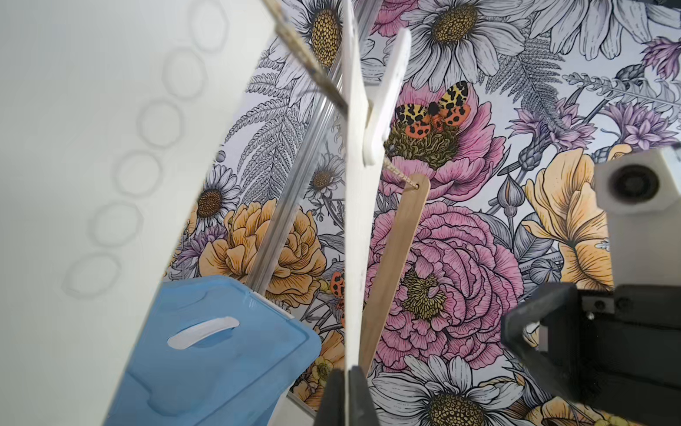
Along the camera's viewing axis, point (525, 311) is 15.4 centimetres out.
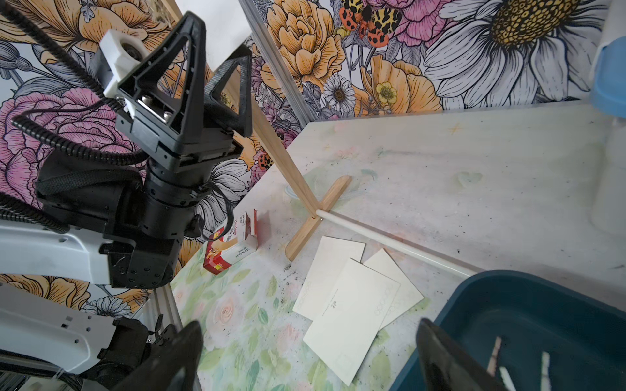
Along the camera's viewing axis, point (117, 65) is 19.0 centimetres out.
